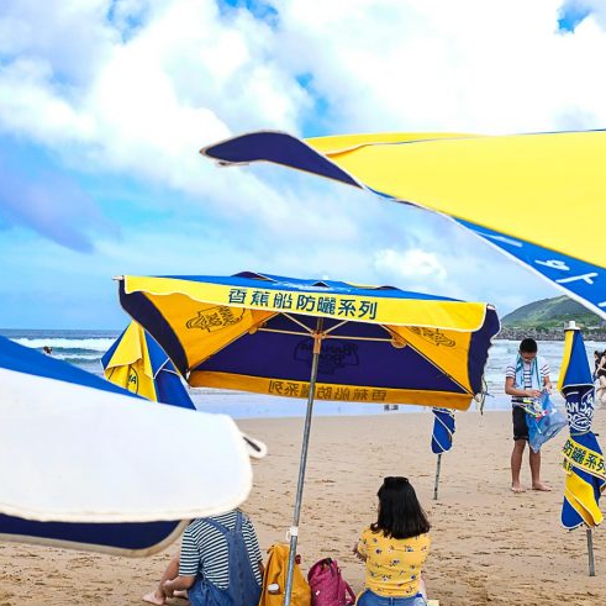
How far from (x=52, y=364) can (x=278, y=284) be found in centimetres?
307

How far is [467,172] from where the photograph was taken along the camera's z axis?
2.53 meters

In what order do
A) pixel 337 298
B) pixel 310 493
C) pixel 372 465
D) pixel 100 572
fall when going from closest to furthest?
pixel 337 298 → pixel 100 572 → pixel 310 493 → pixel 372 465

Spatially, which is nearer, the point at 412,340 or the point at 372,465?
the point at 412,340

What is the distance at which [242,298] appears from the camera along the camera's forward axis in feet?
16.6

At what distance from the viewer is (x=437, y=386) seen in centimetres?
670

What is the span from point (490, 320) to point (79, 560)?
13.1ft

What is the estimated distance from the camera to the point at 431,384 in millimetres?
6697

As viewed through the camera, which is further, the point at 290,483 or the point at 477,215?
the point at 290,483

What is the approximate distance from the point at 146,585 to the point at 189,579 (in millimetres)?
1136

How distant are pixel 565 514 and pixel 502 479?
4.97m

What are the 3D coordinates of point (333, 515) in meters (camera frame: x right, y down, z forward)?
(0.31, 2.13, 9.59)

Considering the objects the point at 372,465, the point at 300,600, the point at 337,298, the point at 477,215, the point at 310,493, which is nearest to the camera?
the point at 477,215

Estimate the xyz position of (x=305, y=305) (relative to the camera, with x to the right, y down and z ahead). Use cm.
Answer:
(1, 1, 500)

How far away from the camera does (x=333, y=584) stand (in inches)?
237

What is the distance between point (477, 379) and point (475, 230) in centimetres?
445

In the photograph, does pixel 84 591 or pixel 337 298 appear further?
pixel 84 591

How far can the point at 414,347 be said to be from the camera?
6.39 m

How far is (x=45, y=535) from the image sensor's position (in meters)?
2.07

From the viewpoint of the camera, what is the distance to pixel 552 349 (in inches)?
2506

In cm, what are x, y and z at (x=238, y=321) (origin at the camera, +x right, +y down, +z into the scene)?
(-42, 12, 632)

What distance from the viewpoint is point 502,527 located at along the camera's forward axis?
29.5 ft

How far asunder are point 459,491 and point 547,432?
1.44 metres
